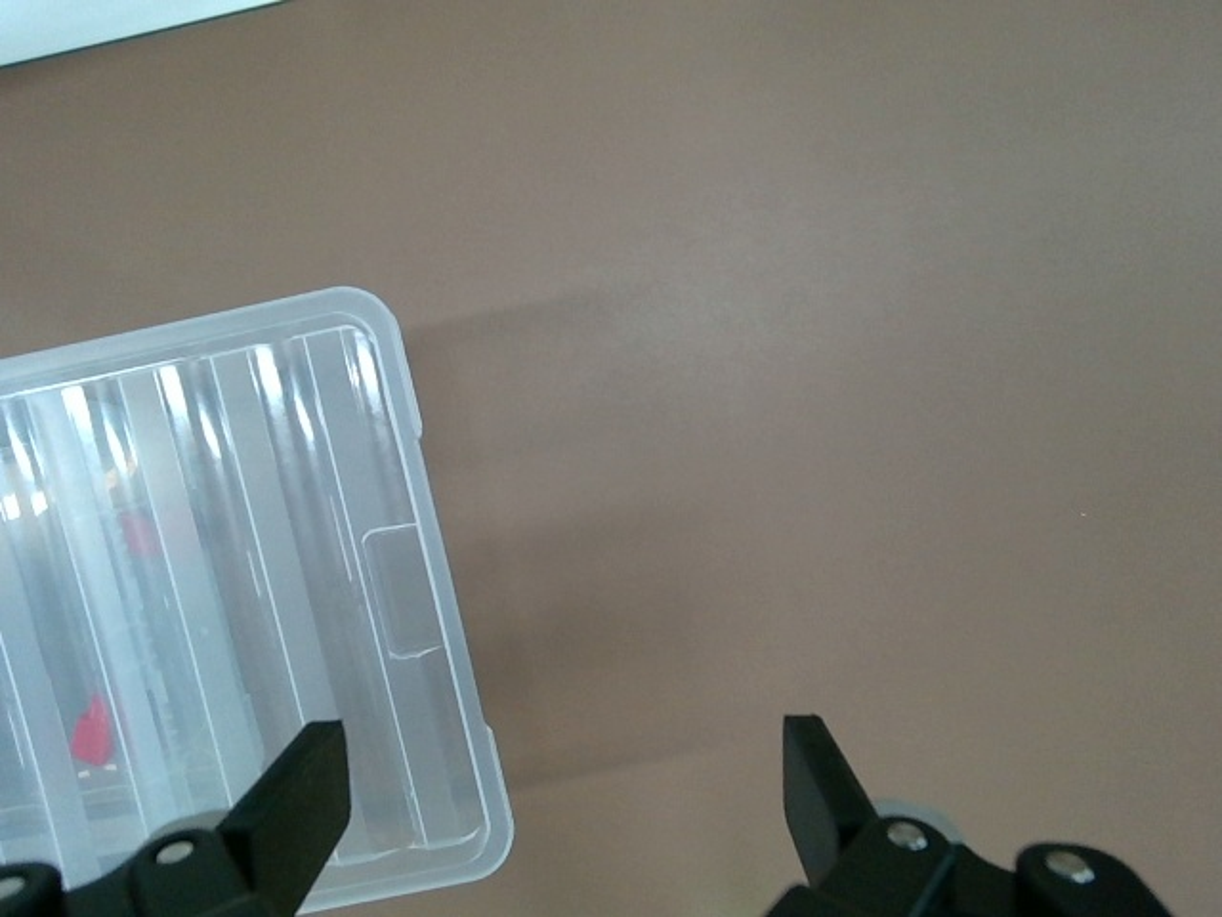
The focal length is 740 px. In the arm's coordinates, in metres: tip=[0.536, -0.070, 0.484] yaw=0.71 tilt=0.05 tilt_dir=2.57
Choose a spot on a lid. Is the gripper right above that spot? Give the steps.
Lid: pixel (226, 574)
Where the gripper would land: (606, 494)
Error right in the picture: about -0.247 m
Error up in the picture: about -0.029 m
Picture right, in the arm's axes = (cos(yaw), sin(yaw)) = (cos(0.71), sin(0.71)) = (0.758, 0.652)
Picture up, in the arm's axes = (-sin(yaw), cos(yaw)) = (-0.652, 0.758)
Move = error right * picture right + error up * picture up = -0.247 * (0.758, 0.652) + (-0.029) * (-0.652, 0.758) = (-0.168, -0.183) m
Goal = tip + move = (0.536, -0.070) + (-0.168, -0.183) = (0.368, -0.253) m
Distance to move = sqrt((-0.168)^2 + (-0.183)^2) = 0.248 m
Lined up (within 0.02 m)? 0.248 >= 0.02, so no
